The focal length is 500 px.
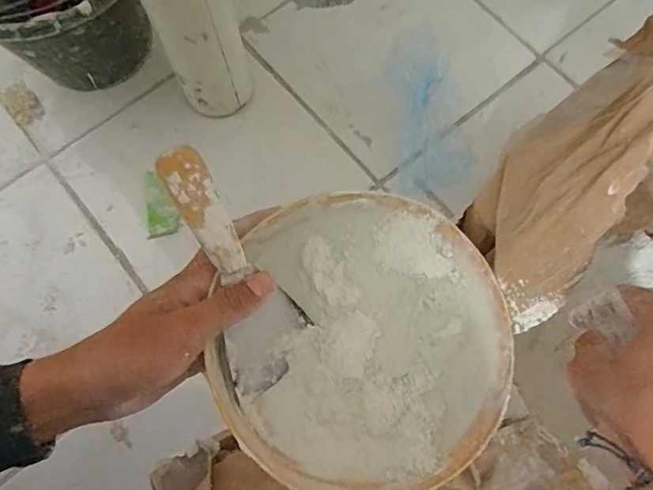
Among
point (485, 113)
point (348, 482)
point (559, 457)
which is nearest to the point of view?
point (348, 482)

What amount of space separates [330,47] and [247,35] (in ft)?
0.387

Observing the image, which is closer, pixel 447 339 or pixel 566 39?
pixel 447 339

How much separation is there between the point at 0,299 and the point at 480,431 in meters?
0.549

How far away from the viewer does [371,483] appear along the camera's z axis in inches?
12.38

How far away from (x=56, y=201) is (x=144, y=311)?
404 millimetres

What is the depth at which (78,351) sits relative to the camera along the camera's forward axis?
0.899 feet

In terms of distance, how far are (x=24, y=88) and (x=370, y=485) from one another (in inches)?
25.62

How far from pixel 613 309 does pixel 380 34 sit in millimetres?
512

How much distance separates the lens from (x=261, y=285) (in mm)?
302

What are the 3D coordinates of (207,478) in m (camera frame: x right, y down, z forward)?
(-0.090, 0.177, 0.376)

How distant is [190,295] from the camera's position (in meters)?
0.291

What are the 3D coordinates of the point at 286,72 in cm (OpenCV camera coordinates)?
(-5.5, -23.6, 67.8)

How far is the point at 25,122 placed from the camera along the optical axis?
0.643 meters

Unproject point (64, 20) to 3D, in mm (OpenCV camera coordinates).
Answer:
(-263, -226, 499)

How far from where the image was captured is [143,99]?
65.9 centimetres

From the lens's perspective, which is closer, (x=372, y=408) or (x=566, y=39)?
(x=372, y=408)

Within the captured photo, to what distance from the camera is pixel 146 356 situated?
10.52 inches

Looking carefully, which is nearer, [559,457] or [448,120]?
[559,457]

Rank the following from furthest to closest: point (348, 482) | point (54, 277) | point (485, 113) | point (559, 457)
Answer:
point (485, 113), point (54, 277), point (559, 457), point (348, 482)

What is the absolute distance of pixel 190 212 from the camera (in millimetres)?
281

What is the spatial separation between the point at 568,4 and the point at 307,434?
71.2 cm

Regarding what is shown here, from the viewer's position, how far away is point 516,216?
341 millimetres
